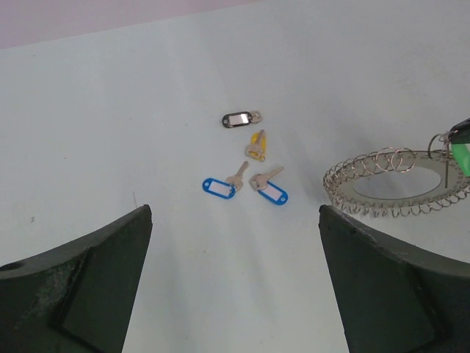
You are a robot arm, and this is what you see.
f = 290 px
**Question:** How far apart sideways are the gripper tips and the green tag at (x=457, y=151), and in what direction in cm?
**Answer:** right by 18.7 centimeters

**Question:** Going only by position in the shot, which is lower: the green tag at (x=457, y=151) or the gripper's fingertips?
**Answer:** the gripper's fingertips

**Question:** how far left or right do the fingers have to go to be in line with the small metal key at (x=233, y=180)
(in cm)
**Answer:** left by 0.3 centimeters

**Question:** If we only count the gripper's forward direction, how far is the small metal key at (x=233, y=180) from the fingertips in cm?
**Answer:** 18.0 centimeters

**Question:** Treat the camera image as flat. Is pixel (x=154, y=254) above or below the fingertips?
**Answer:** below

